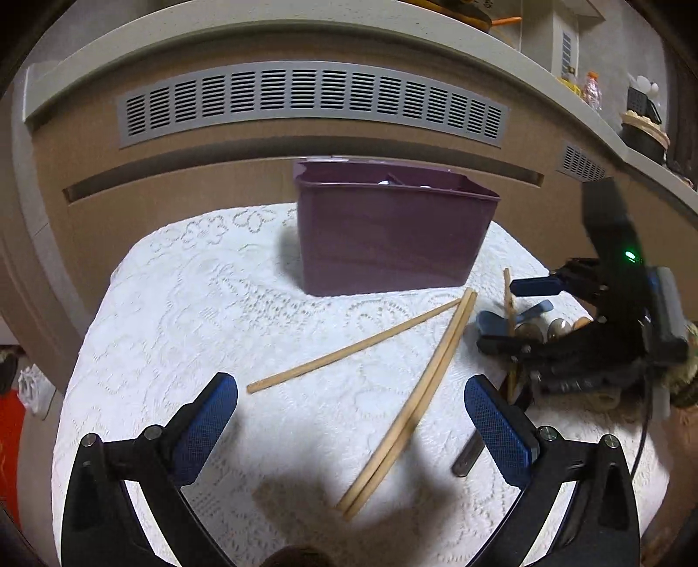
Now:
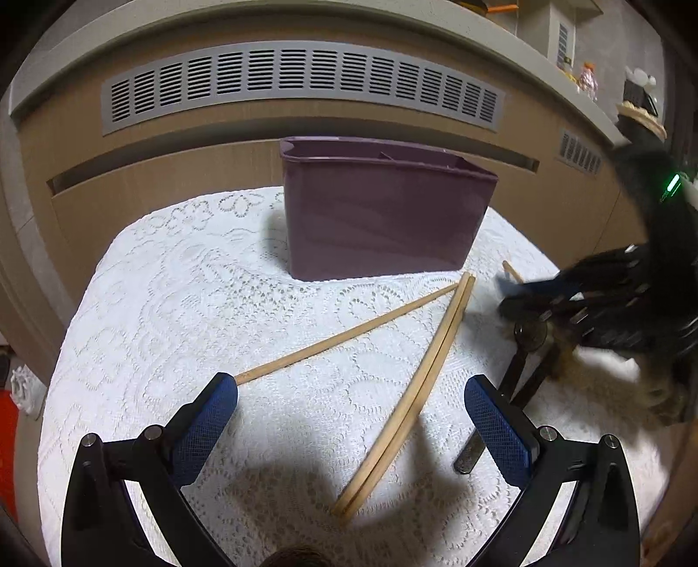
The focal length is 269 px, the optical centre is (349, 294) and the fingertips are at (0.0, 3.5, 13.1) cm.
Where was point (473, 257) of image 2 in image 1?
[476, 273]
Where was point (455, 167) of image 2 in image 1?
[458, 189]
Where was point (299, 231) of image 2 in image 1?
[311, 249]
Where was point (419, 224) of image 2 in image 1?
[423, 244]
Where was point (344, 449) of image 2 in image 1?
[351, 451]
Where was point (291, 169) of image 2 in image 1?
[303, 191]
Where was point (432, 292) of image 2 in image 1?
[435, 307]
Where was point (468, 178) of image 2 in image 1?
[470, 199]
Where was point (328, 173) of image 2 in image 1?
[338, 195]
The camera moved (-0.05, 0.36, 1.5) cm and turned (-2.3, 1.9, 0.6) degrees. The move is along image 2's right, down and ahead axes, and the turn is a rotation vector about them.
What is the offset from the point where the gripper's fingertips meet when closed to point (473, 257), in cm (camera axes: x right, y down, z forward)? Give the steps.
Match in image 1: (476, 273)
Lens distortion: small
With the camera's turn undone = (476, 273) rotated by (2.3, -1.9, -0.6) degrees = (465, 261)
Shift in x = 465 - 473 = -8 px, too small to triangulate
Depth: about 28.4 cm
Right of the camera: about 14.2 cm
Down from the camera: about -4.2 cm
Offset = (right, down, depth) - fingertips = (14.2, -4.2, 28.4) - (0.0, 3.5, 13.1) = (14.2, -7.7, 15.3) cm
Between the fingers? no
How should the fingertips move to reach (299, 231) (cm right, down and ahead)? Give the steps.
Match in image 1: (311, 249)
Lens distortion: small
With the camera's turn undone = (311, 249) rotated by (2.3, -1.9, -0.6) degrees = (301, 238)
Shift in y = 238 - 231 = 7 px, too small to triangulate
Depth: about 19.2 cm
Right of the camera: about -3.7 cm
Down from the camera: about -4.7 cm
Offset = (right, down, depth) - fingertips = (-3.7, -4.7, 19.2) - (0.0, 3.5, 13.1) = (-3.7, -8.2, 6.1) cm
Between the fingers? no
